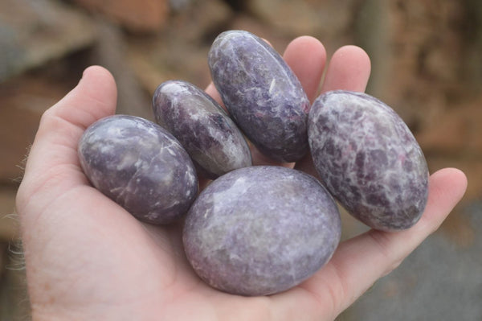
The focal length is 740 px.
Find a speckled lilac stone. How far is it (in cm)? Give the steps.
Position in the image: (260, 230)
Edges: (185, 248), (337, 212)
Size in pixels = sqrt((337 - 185)^2 + (248 - 212)^2) = 156 px
Actual size: about 6.1 cm
Distance = focal length * actual size / size in pixels = 740 * 6.1 / 156 = 28.9 cm
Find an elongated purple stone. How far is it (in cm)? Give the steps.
Position in the image: (368, 158)
Edges: (323, 94), (413, 224)
Size in pixels = sqrt((413 - 323)^2 + (224 - 94)^2) = 158 px
Actual size: about 6.4 cm
Distance = focal length * actual size / size in pixels = 740 * 6.4 / 158 = 30.0 cm
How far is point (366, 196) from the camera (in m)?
0.296
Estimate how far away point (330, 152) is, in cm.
30.0
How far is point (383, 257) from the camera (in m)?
0.316
